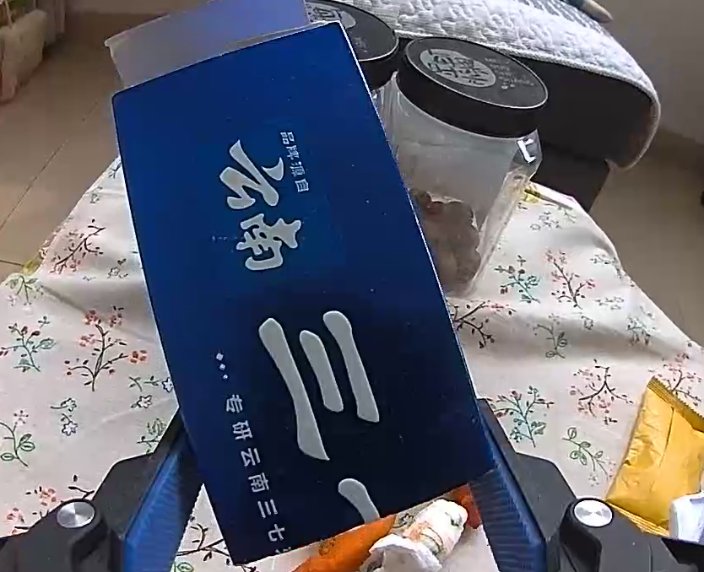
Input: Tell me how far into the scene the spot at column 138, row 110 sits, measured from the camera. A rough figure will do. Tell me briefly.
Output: Estimated at 100 millimeters.
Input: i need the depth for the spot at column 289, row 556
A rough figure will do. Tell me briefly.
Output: Somewhere near 235 millimeters.
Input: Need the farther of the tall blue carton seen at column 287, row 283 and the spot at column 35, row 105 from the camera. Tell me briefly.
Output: It's the spot at column 35, row 105.
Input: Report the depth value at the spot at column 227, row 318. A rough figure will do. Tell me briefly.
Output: Maybe 95 millimeters.
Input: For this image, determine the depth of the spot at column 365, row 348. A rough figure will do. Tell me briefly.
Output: About 95 millimeters.
